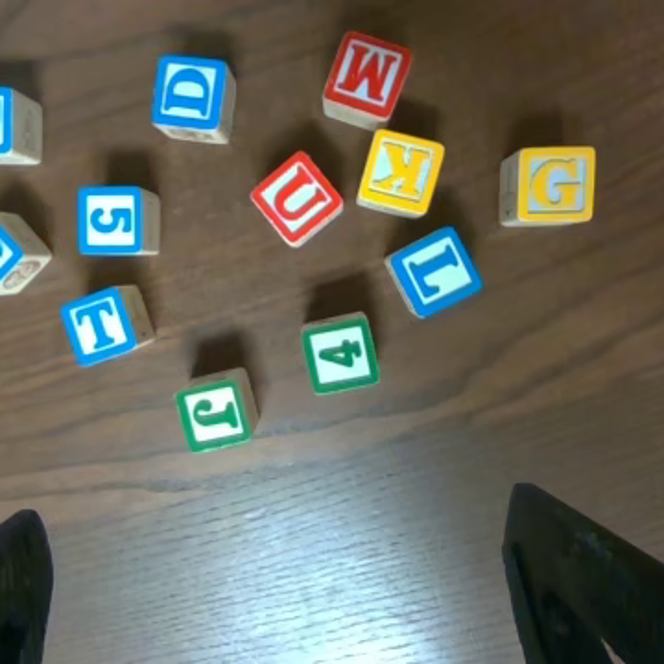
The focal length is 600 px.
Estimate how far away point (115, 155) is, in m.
0.298
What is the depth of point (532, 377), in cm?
28.3
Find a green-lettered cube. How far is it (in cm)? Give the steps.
Location: (336, 338)
Edges: (332, 317), (347, 390)
Size in the image = sqrt((347 - 332)**2 + (390 - 317)**2) = 75 px
Real size ~ 3.3 cm
Depth = focal length * real size / size in the image = 600 * 3.3 / 75 = 26.4 cm
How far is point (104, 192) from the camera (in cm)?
26.9
